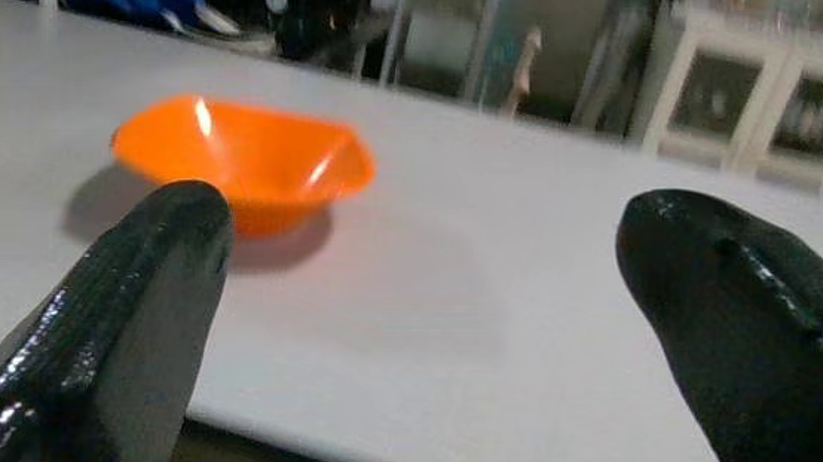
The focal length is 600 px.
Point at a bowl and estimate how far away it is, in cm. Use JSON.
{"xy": [239, 159], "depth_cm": 47.4}
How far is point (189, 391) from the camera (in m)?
0.084
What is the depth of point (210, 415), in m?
0.253
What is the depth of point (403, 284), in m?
0.382
